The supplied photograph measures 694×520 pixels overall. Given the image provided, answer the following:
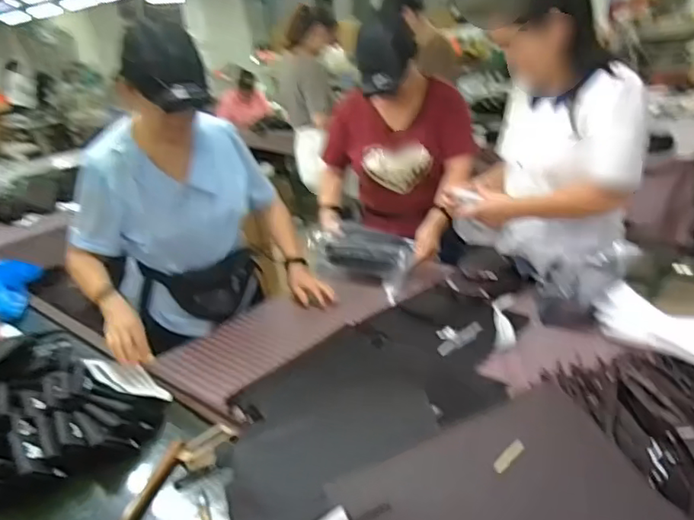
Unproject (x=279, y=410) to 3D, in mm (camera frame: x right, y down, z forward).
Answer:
(-126, 288, 1070)

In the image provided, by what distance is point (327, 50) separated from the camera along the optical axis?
2594mm

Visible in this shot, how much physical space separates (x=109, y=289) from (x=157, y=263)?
125mm

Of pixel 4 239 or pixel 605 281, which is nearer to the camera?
pixel 605 281

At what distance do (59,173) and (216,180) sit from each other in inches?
60.64

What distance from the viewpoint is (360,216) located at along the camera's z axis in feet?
5.643

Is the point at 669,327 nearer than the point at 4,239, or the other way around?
the point at 669,327

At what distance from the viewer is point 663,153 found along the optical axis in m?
2.288

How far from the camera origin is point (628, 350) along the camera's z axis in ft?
3.538

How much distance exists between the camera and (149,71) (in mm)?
1140

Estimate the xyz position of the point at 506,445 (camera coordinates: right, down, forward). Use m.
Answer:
(0.212, 0.244, 0.722)

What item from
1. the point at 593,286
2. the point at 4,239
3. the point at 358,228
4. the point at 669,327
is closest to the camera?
the point at 669,327

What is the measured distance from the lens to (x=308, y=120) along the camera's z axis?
2672mm

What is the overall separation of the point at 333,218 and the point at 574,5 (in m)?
0.835

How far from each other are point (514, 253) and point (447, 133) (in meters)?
0.407

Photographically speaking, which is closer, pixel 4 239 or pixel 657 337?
pixel 657 337

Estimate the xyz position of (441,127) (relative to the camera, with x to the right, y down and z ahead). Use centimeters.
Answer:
(26.8, -36.8, 158.2)

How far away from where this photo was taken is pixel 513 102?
1.452 m

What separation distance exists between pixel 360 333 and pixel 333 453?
461 millimetres

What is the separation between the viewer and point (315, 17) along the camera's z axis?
252.7 cm

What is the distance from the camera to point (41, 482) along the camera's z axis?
101.1 centimetres

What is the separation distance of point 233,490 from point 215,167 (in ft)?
2.528

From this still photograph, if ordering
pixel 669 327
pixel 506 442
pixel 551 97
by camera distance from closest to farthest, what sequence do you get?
pixel 506 442
pixel 669 327
pixel 551 97
